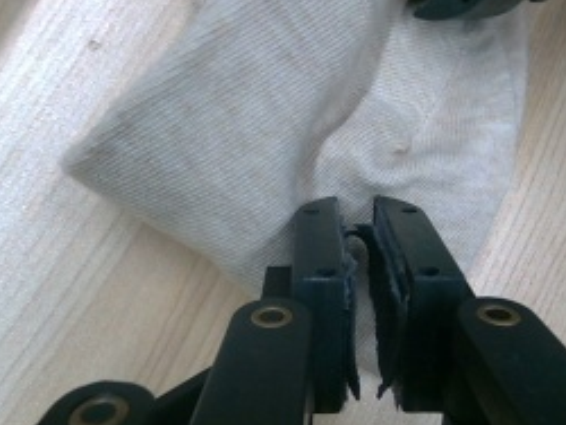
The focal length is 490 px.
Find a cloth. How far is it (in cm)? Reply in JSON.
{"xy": [315, 96], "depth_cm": 9.2}
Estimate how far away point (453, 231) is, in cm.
10.7
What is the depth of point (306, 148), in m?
0.091
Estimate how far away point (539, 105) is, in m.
0.133
